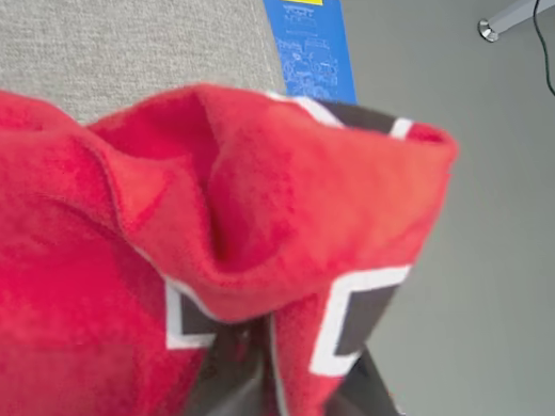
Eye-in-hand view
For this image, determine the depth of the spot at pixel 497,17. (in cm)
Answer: 95.6
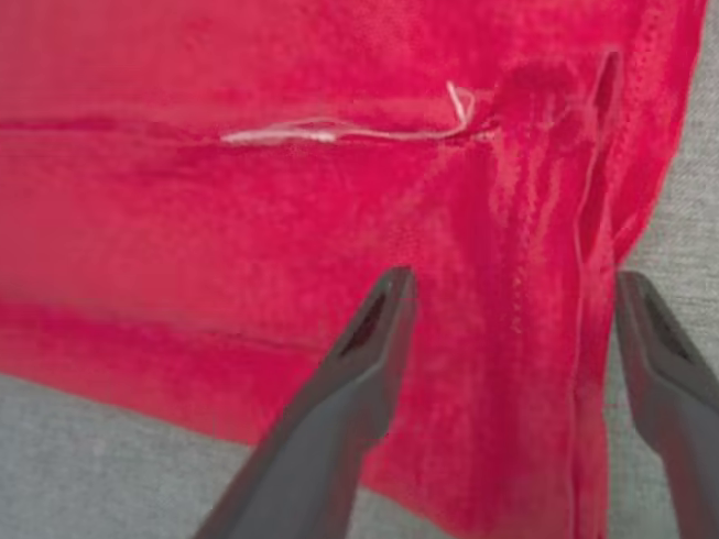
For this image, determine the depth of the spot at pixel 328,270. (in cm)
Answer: 13.0
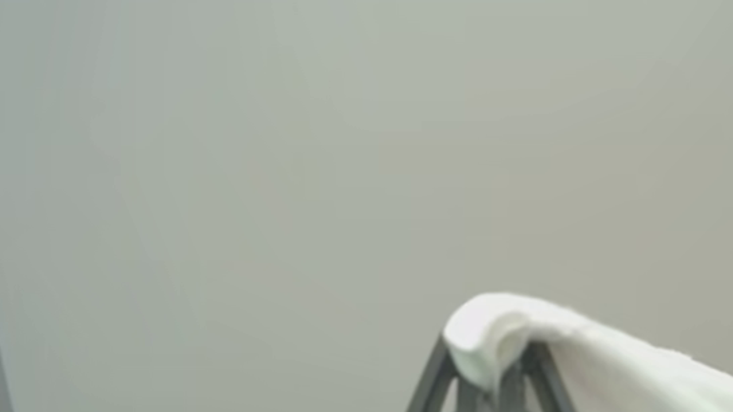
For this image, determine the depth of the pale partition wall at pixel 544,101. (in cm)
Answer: 54.4
